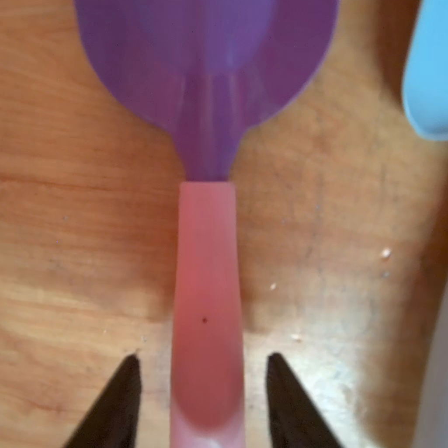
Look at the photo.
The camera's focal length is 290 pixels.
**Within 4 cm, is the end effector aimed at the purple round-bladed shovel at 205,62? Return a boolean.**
false

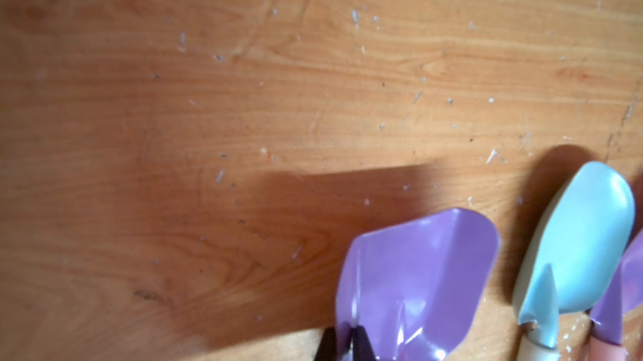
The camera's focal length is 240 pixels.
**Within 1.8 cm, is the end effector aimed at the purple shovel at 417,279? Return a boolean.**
false

